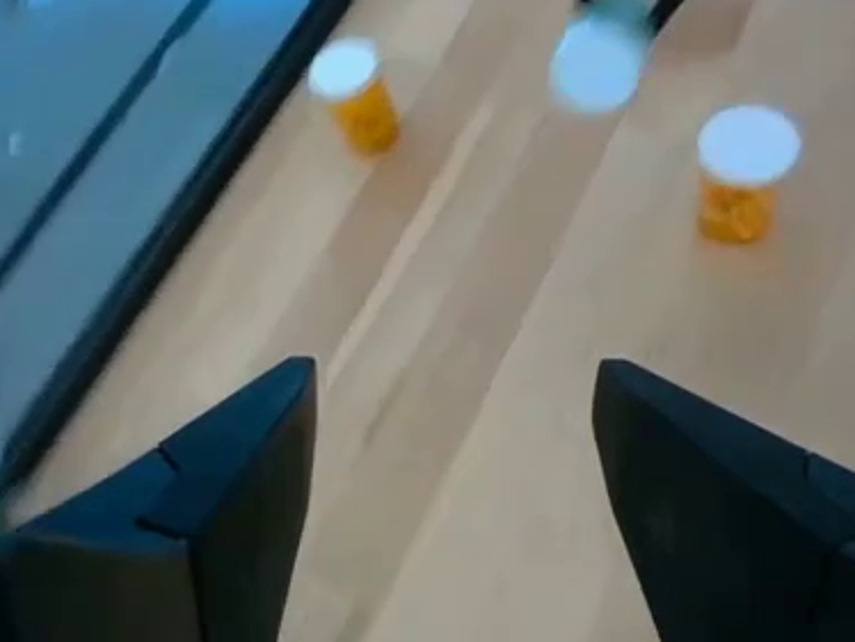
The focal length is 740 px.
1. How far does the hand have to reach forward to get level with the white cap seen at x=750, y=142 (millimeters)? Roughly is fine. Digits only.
262
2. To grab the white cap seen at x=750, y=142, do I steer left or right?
right
